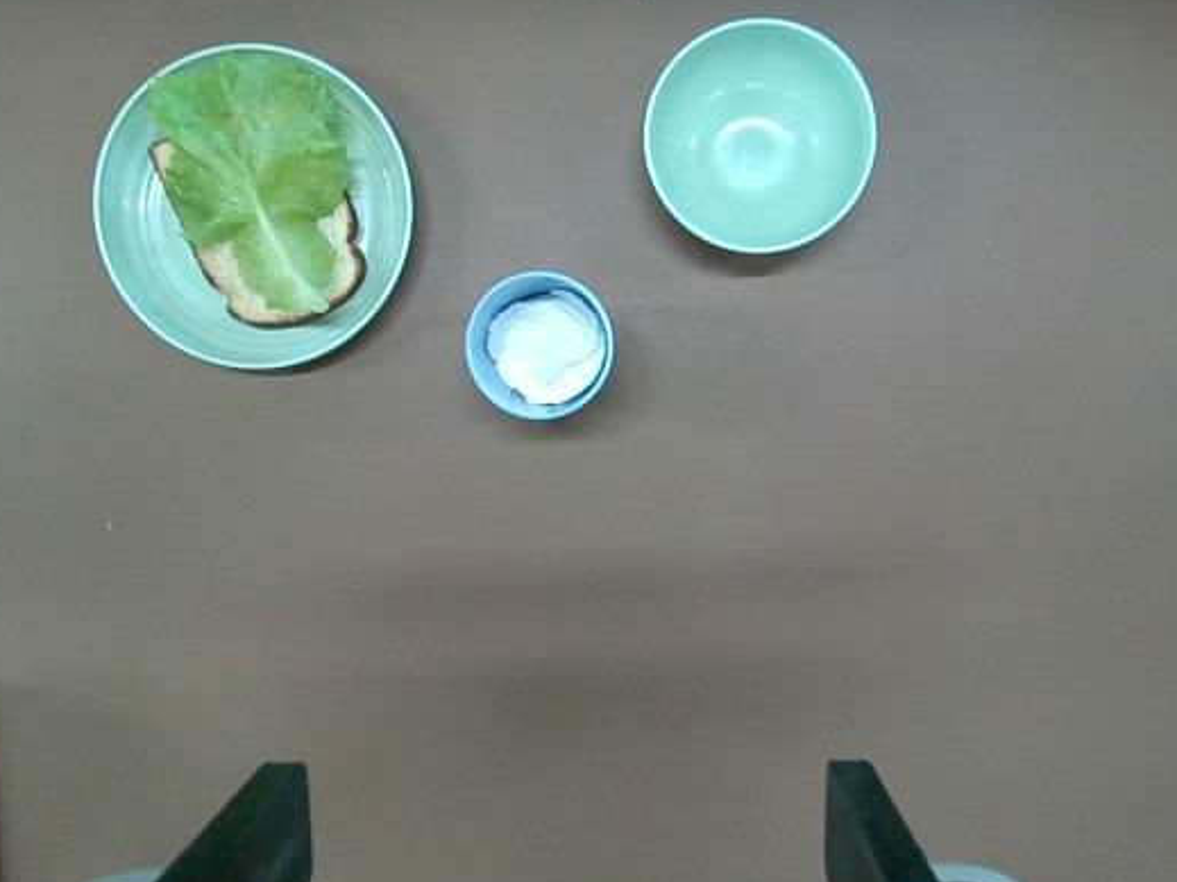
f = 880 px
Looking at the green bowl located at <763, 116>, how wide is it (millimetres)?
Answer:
Somewhere near 135 millimetres.
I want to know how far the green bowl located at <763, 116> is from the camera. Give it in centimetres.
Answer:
Estimated at 54.8 centimetres.
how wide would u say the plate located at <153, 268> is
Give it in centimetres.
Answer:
Just about 19.4 centimetres.
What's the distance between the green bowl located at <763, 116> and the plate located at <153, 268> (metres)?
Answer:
Roughly 0.398 metres.
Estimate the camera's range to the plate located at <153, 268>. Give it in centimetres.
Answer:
Roughly 55.5 centimetres from the viewpoint.
